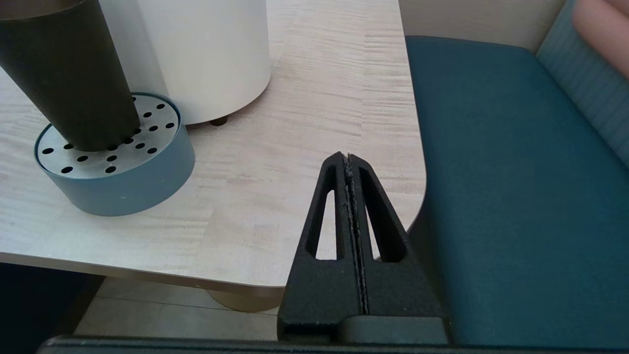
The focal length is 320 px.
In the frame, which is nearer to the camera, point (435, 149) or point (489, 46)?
point (435, 149)

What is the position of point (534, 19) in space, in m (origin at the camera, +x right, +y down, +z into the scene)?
(0.797, -0.568, 1.137)

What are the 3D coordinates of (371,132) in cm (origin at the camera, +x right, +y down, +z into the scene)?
(6.3, -4.9, 35.6)

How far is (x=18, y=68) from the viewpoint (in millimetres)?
203

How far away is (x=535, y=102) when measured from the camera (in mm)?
882

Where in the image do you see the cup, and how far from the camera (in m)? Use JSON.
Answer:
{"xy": [69, 73], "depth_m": 0.215}

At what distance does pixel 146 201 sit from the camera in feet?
0.907

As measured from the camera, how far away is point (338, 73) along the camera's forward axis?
44.1cm

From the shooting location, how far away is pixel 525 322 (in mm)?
497

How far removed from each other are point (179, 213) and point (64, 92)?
0.122 metres

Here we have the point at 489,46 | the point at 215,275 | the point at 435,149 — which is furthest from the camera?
the point at 489,46

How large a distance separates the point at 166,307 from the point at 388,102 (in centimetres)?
97.4

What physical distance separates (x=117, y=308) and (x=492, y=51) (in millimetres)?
1499

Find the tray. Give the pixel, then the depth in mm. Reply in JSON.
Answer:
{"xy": [118, 162], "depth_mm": 257}

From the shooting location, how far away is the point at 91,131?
252 mm

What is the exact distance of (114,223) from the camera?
271 mm

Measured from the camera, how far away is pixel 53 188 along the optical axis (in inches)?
11.61

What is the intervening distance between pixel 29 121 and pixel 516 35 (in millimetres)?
1456

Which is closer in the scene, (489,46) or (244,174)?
(244,174)
